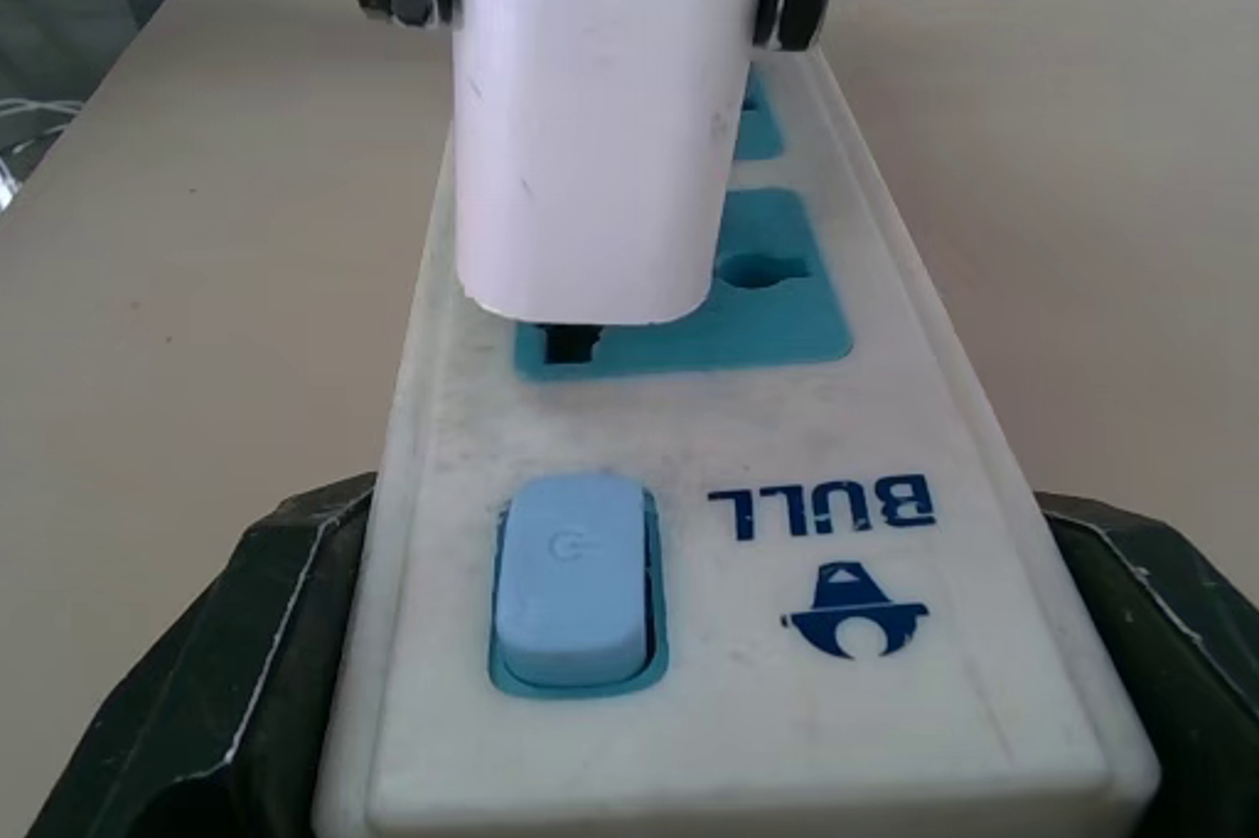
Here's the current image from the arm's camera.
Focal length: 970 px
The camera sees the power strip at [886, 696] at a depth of 67 millimeters.
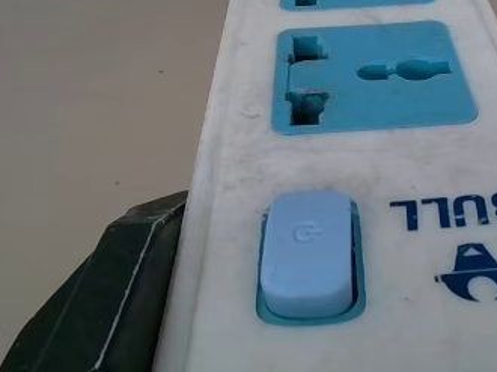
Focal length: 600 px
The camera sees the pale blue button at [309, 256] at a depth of 68 millimeters.
